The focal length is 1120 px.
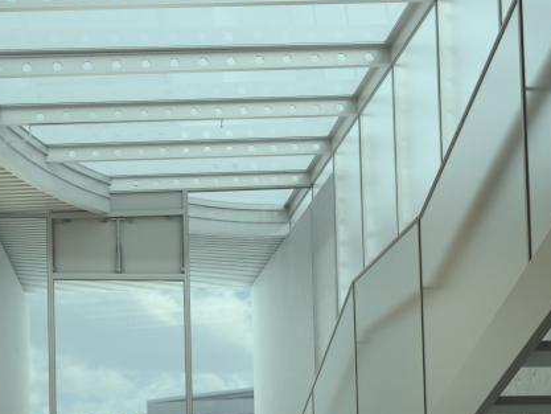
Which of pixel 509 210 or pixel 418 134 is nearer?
pixel 509 210

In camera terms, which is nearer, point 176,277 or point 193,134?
point 193,134

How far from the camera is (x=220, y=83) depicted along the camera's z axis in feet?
44.6

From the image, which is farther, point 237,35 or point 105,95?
point 105,95

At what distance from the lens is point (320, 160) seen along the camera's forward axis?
665 inches

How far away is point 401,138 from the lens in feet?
40.3

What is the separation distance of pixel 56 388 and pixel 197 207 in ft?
11.3

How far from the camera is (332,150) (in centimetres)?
1599

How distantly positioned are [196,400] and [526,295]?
1307 cm

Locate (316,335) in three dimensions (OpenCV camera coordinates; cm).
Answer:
(61, 192, 1688)

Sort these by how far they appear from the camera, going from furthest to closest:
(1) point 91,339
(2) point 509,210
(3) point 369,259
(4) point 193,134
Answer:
(1) point 91,339 > (4) point 193,134 > (3) point 369,259 > (2) point 509,210

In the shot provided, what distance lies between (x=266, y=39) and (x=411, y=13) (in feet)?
5.06

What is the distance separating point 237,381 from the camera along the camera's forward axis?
16.7 meters

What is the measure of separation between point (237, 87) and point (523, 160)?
32.4 feet

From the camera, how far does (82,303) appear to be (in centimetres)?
1673

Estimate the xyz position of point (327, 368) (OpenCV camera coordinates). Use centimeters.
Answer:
(35, 110, 771)

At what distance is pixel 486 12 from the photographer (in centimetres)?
960

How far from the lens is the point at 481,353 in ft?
14.3

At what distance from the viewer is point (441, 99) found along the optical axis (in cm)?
1079

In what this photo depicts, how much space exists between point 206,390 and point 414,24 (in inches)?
276

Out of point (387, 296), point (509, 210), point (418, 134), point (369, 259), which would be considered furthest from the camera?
point (369, 259)

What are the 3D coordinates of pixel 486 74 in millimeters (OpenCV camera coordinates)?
(822, -495, 4537)

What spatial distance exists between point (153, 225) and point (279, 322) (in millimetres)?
2361
